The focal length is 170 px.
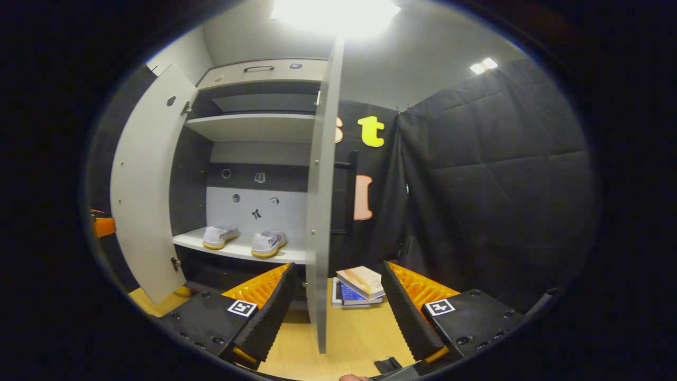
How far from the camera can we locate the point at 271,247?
16.30 inches

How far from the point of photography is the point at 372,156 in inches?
43.51

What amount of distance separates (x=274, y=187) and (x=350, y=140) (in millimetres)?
658

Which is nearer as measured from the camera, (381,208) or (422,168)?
(422,168)

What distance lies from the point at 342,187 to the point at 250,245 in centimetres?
68.7

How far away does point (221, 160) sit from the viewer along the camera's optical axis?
0.606 meters

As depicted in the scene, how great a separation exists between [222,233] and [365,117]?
1.174 m

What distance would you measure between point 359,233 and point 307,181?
1.868 feet

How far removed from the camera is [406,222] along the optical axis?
1.067 metres

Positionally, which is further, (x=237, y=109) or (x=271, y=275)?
(x=237, y=109)

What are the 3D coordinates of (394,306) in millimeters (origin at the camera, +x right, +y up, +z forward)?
(39, -91, 92)

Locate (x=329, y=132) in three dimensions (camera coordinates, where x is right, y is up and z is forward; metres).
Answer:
(-0.012, 0.078, 0.178)

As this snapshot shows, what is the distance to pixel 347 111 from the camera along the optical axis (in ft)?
3.562

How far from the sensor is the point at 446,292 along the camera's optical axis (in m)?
0.076

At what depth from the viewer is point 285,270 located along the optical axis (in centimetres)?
12.5

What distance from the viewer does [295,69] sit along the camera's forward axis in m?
0.419

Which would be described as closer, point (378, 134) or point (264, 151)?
point (264, 151)

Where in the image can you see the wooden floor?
[349,339]
